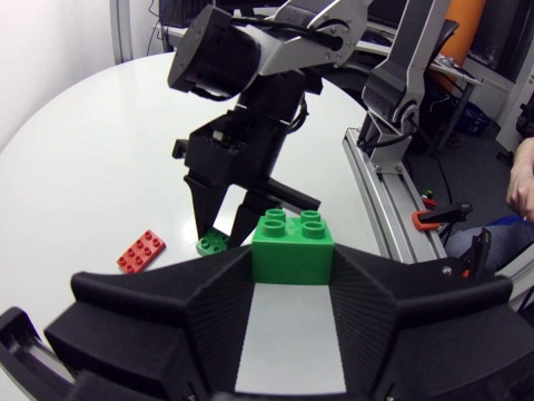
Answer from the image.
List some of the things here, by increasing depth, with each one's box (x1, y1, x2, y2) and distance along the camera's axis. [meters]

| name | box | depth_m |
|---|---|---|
| red toy brick | [117, 229, 166, 274] | 0.254 |
| orange cylinder | [441, 0, 485, 66] | 1.322 |

